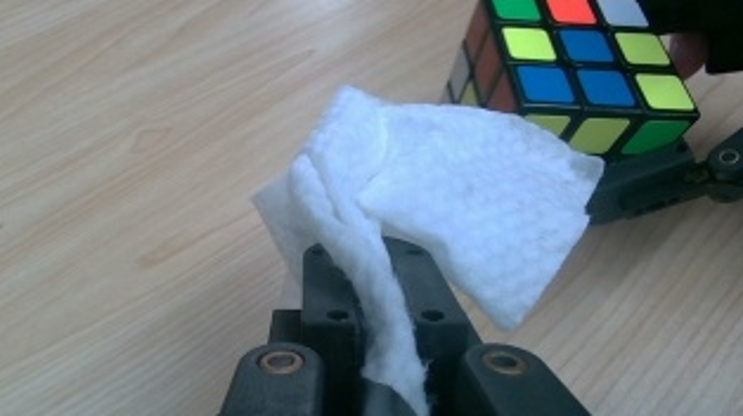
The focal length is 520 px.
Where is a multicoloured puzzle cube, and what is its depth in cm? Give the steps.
Location: (564, 57)
Endpoints: (469, 24), (693, 108)
Span in pixels = √((693 − 469)² + (108 − 24)²) = 239 px
True span ≈ 7.4 cm
Distance from the camera = focal length × true span ÷ span in pixels = 520 × 7.4 ÷ 239 = 16.1 cm
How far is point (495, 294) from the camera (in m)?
0.103
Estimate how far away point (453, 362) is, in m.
0.080
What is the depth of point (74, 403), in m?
0.174
